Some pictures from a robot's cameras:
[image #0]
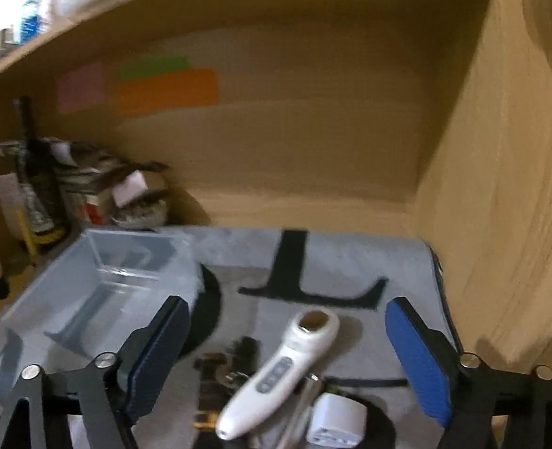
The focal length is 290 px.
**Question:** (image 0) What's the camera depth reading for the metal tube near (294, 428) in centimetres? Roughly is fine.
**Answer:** 18cm.

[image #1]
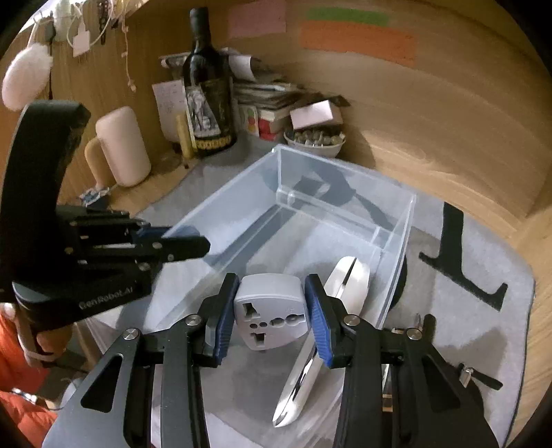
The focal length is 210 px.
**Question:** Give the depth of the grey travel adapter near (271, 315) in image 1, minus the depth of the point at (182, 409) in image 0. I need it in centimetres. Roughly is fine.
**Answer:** -10cm.

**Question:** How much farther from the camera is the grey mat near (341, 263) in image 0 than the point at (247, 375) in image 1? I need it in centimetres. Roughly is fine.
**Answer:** 22cm.

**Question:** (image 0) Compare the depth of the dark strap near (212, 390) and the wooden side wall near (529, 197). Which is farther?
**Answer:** The dark strap.

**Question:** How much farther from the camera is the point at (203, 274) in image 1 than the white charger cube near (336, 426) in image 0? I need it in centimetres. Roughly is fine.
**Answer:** 5cm.

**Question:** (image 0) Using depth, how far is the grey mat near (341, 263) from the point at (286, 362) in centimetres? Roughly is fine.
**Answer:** 17cm.

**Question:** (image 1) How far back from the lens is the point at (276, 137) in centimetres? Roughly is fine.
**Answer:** 34cm.

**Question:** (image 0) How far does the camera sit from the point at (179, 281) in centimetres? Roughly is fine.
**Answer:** 34cm.

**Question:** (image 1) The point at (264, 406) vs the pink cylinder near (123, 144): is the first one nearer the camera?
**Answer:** Yep.

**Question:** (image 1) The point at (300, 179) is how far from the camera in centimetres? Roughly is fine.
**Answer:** 25cm.

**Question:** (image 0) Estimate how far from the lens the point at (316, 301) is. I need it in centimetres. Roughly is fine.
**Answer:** 32cm.

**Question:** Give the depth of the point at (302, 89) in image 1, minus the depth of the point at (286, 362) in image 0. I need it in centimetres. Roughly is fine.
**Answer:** 12cm.

